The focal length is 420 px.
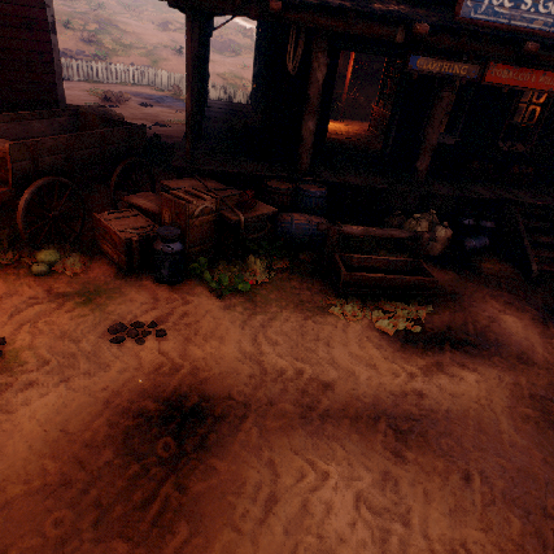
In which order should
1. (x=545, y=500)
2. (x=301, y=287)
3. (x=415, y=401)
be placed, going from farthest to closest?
(x=301, y=287) → (x=415, y=401) → (x=545, y=500)

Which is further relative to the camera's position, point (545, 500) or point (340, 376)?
point (340, 376)

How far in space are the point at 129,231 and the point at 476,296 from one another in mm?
5739

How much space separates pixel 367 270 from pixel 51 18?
31.1 feet

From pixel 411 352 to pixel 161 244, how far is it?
3.73 m

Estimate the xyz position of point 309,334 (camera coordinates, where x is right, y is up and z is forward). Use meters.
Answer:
(0.43, -0.78, 5.47)

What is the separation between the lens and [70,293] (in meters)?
5.59

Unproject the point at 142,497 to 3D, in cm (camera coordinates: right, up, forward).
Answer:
(-109, -178, 319)

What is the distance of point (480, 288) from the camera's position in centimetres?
741

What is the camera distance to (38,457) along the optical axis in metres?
3.39

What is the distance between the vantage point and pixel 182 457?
3572 millimetres

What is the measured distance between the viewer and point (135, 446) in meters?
3.61

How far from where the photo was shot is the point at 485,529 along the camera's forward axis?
3.29 m

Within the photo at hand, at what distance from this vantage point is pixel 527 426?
4442 millimetres

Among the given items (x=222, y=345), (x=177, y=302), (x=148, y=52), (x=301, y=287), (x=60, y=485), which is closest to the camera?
(x=60, y=485)

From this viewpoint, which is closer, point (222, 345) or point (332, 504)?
point (332, 504)

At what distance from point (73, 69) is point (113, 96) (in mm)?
8815

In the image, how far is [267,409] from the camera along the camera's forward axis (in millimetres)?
4213

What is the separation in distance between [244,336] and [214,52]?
113 ft

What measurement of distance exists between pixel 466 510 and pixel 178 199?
5.30 m

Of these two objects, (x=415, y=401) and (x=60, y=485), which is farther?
(x=415, y=401)

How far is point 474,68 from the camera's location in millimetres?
7782

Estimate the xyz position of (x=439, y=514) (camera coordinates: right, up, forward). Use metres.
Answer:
(1.38, -2.03, 3.35)
